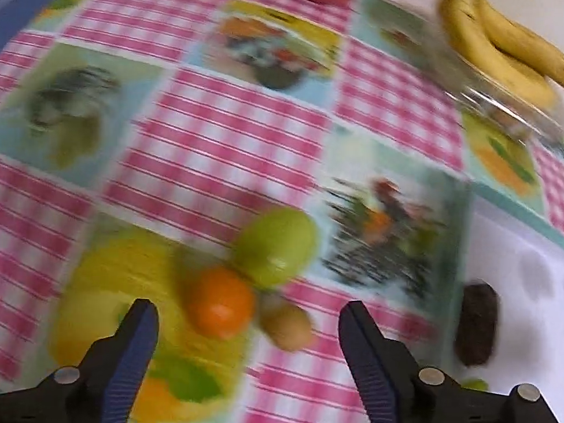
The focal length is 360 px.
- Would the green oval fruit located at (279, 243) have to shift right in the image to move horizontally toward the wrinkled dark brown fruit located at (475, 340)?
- yes
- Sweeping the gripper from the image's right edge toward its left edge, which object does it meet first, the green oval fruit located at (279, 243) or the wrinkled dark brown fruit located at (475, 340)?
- the wrinkled dark brown fruit
